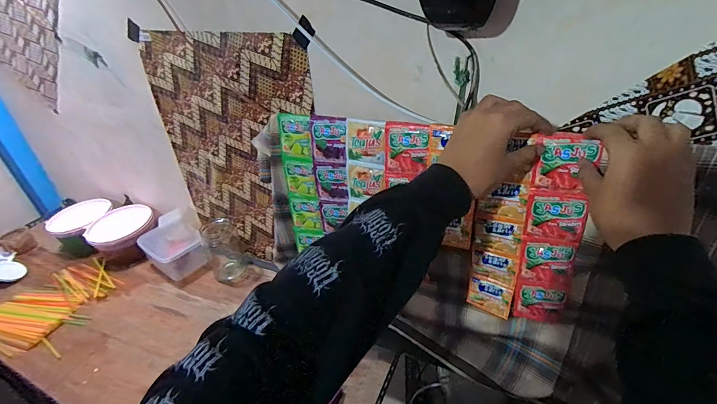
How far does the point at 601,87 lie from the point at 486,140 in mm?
235

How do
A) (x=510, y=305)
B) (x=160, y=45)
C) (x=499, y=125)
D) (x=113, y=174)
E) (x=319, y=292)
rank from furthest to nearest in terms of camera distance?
1. (x=113, y=174)
2. (x=160, y=45)
3. (x=510, y=305)
4. (x=499, y=125)
5. (x=319, y=292)

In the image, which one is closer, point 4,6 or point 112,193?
point 4,6

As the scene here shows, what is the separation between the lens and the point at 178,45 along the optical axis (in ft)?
2.576

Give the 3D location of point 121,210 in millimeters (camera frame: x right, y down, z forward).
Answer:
(-786, 29, 1197)

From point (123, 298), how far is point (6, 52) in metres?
0.812

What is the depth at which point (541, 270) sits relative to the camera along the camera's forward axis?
534 mm

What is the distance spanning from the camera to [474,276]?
0.611 metres

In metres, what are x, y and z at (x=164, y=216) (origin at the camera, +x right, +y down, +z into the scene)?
(-0.582, 0.045, 1.081)

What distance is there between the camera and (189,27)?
755mm

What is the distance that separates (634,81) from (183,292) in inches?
43.20

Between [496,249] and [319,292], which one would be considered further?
[496,249]

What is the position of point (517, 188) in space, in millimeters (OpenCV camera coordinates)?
(218, -19, 494)

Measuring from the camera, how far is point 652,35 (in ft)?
1.465

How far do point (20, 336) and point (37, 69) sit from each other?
77.6 centimetres

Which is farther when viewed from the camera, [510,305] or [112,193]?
[112,193]

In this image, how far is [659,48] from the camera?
449 mm

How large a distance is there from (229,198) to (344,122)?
0.559m

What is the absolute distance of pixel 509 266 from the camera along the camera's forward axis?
1.838 ft

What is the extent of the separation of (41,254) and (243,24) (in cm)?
114.5

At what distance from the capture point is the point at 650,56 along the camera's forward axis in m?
0.457

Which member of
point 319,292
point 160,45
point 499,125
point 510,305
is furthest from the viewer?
point 160,45

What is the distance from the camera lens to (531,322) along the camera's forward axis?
2.067ft
